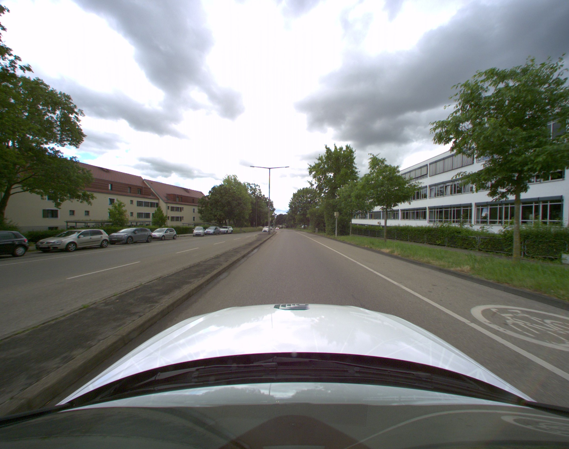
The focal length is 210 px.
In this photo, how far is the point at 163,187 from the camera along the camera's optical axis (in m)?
63.1

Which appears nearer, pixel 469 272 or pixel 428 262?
pixel 469 272

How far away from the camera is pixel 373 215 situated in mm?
59633

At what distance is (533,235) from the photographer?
1042cm

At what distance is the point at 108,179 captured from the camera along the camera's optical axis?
47103mm

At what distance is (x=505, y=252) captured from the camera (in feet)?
38.7

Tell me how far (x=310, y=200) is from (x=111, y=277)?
61.0m

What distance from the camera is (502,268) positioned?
228 inches

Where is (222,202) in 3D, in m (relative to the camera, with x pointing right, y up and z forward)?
(-14.41, 4.43, 46.77)

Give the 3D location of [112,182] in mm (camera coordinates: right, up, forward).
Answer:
(-37294, 8534, 45064)

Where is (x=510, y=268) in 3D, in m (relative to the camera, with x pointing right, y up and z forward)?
(5.71, -1.16, 5.48)

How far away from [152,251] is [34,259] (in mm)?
5275

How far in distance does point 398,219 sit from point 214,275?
48.1m

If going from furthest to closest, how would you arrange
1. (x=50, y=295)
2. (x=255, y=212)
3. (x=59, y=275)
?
(x=255, y=212)
(x=59, y=275)
(x=50, y=295)

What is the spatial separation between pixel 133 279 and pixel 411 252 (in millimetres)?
10426

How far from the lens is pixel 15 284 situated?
19.5ft

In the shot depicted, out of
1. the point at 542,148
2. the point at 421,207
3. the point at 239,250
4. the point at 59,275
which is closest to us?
the point at 542,148

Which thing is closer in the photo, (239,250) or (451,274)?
(451,274)

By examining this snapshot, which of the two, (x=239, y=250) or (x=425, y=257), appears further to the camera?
(x=239, y=250)

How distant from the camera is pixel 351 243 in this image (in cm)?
1625

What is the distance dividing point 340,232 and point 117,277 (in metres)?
24.0

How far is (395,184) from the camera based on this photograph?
1386 centimetres

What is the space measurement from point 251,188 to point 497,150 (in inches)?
3001
